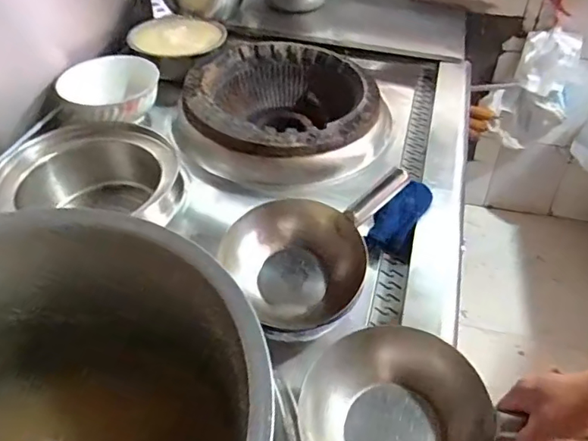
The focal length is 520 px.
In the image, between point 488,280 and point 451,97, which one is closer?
point 451,97

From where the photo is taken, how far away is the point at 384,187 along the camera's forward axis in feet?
2.460

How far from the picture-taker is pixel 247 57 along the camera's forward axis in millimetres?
1241

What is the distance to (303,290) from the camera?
2.531ft

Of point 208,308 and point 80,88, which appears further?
point 80,88

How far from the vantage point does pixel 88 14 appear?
1.297 metres

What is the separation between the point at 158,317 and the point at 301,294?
20.0cm

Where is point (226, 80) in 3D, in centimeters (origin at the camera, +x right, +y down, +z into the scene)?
(-16.1, -34.2, 127.7)

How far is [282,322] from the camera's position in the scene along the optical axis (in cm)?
70.2

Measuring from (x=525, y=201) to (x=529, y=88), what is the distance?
56.9cm

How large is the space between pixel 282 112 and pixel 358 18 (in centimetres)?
51.3

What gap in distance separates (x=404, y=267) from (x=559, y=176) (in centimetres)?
141.6

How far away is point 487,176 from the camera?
1.924m

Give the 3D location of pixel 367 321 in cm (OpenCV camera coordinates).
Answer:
(11.0, 14.7, 75.4)

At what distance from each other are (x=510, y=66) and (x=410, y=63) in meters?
0.529

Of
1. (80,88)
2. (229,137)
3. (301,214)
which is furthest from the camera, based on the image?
(80,88)

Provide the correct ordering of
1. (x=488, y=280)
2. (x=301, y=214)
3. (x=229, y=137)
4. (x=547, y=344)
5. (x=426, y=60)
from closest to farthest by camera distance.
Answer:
(x=301, y=214) → (x=229, y=137) → (x=426, y=60) → (x=547, y=344) → (x=488, y=280)

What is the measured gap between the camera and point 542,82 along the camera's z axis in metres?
1.584

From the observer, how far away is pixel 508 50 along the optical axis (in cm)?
161.9

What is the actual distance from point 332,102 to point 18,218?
2.609 feet

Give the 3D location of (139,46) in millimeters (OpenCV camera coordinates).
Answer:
(-356, -406, 1238)

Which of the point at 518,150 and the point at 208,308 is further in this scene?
the point at 518,150

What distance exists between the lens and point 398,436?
58.9 centimetres
